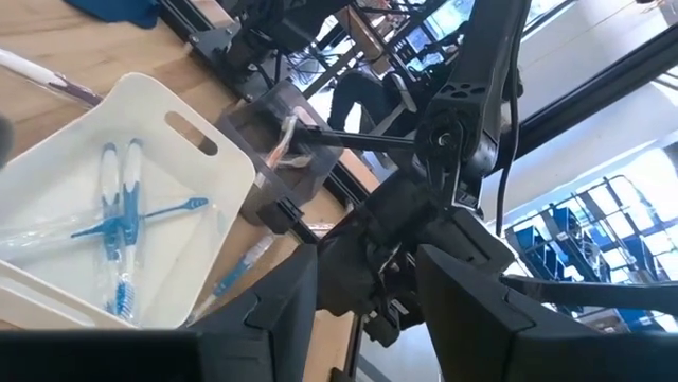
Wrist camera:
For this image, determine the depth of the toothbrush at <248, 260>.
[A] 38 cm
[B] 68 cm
[A] 38 cm
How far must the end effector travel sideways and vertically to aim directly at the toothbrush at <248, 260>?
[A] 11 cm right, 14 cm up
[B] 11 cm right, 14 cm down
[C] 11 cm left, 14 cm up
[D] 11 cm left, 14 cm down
[D] 11 cm left, 14 cm down
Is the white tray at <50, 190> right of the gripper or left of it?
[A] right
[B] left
[B] left
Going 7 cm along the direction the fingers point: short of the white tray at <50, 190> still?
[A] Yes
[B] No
[A] Yes
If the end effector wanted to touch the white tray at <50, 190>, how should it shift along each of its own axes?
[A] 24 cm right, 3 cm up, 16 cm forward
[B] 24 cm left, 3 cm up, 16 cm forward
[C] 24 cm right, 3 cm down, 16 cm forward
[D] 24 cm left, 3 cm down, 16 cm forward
[D] 24 cm left, 3 cm down, 16 cm forward
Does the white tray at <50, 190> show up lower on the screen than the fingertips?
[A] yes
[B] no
[B] no
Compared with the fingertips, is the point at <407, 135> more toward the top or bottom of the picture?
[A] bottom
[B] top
[B] top
